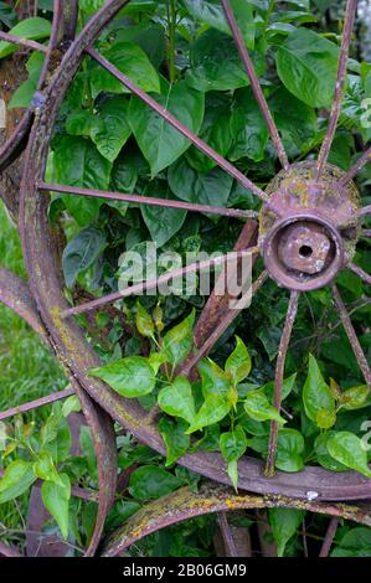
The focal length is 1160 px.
camera to the broad green leaf at (160, 129) distance pls
Report lengths in m. Tell me briefly.
It's roughly 1.27 metres from the lens.
the weathered metal bar at (147, 200) further than 0.6 metres from cam
True or false?
true
Q: distance between the weathered metal bar at (147, 200) and the broad green leaf at (160, 129), in m? Tell me briefly.
roughly 0.08 metres
Distance of the point at (20, 146) from camera < 0.9 metres? True or false?
false
How far off is the point at (251, 115) from the point at (248, 146), in m? Tell me briefly.
Roughly 0.04 metres in a straight line.
